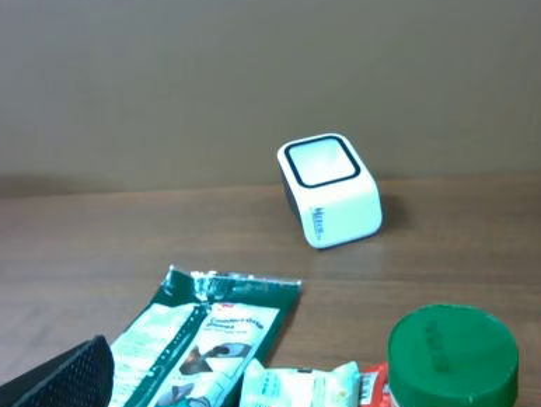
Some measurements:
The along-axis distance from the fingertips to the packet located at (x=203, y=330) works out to 22.4 cm.
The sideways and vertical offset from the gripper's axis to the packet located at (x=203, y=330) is 10.8 cm to the left and 18.6 cm down.
